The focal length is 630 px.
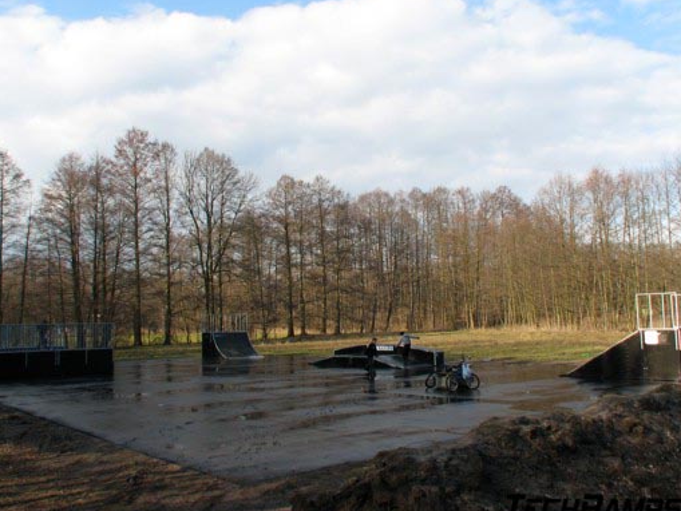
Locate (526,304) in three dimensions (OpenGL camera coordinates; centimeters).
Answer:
(1648, -432, -5565)

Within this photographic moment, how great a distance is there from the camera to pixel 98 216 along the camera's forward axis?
151 feet

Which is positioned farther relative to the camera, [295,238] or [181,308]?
[295,238]

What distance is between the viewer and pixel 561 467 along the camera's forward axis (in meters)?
6.07

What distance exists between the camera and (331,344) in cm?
4430

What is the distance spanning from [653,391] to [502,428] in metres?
3.80

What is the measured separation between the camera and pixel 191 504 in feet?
21.5

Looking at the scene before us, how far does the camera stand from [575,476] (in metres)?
5.92

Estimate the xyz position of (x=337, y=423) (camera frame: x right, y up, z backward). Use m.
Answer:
(-0.05, -3.12, -11.70)

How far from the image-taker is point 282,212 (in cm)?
5845

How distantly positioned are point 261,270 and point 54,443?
47932 millimetres

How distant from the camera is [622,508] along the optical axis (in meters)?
5.50

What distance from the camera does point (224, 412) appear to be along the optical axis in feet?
43.9

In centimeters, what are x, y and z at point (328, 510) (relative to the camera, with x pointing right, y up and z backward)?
(-10, -220, -543)

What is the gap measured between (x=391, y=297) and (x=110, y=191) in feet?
113

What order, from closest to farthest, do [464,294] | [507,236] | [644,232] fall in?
[644,232]
[507,236]
[464,294]

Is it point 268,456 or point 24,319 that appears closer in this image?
point 268,456

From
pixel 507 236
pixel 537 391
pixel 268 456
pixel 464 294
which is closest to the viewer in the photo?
pixel 268 456

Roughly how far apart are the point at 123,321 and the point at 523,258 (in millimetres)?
32972

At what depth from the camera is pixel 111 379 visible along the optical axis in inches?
878

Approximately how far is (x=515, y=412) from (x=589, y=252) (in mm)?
37267

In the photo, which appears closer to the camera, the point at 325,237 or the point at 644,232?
the point at 644,232

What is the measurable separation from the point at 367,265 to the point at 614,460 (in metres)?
61.6
